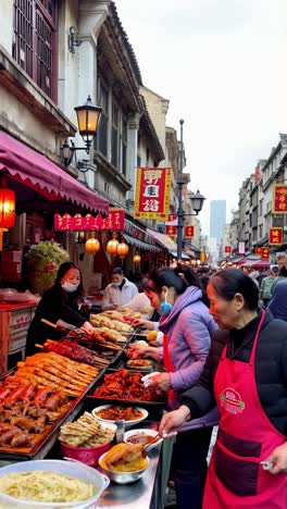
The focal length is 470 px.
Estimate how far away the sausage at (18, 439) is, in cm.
307.7
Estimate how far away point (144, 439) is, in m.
3.758
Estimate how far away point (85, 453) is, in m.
3.227
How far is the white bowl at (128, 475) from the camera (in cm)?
302.1
